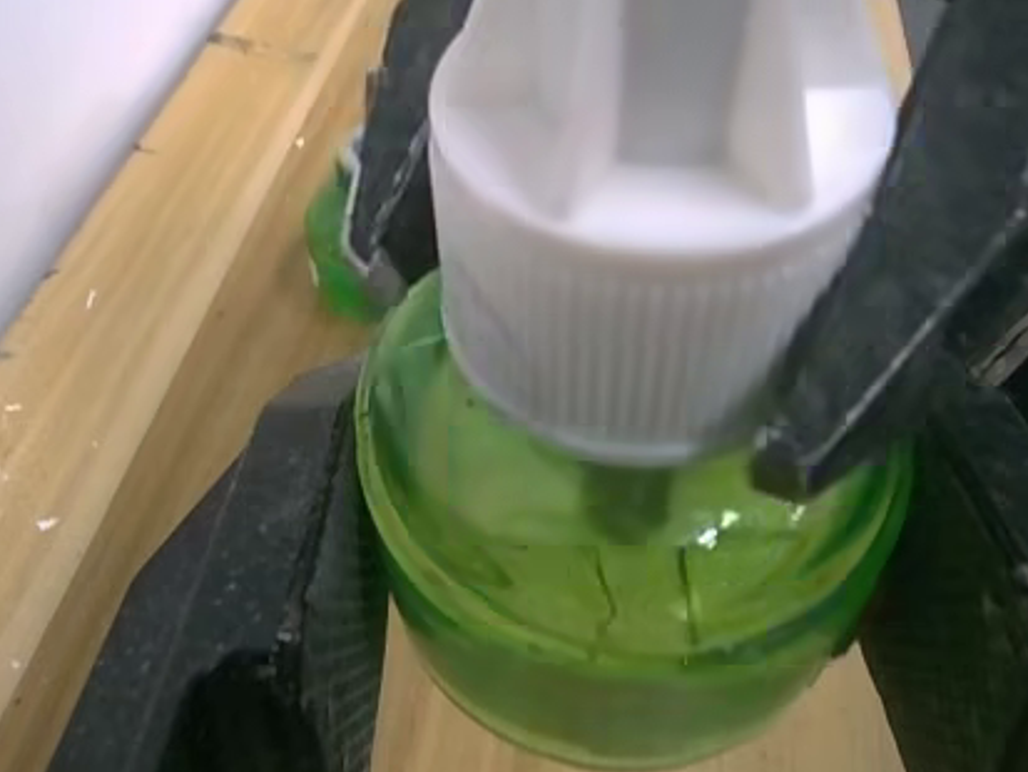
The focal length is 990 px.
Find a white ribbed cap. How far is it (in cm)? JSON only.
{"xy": [663, 113], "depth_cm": 5.3}
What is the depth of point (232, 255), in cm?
31.7
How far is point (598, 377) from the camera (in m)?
0.057
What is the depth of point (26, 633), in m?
0.233
